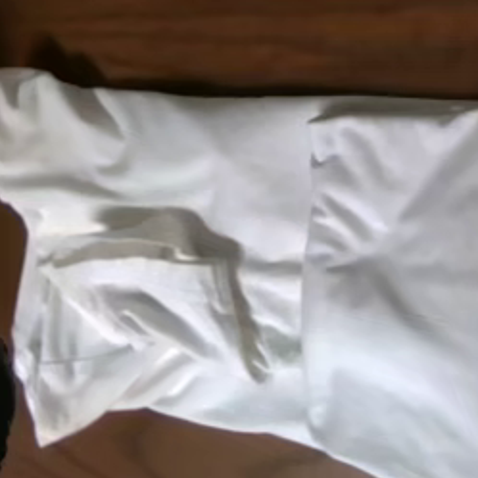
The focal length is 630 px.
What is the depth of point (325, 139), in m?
0.30
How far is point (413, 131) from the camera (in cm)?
28.1
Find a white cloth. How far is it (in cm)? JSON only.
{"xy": [323, 263], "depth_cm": 30.2}
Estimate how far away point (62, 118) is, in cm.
36.7
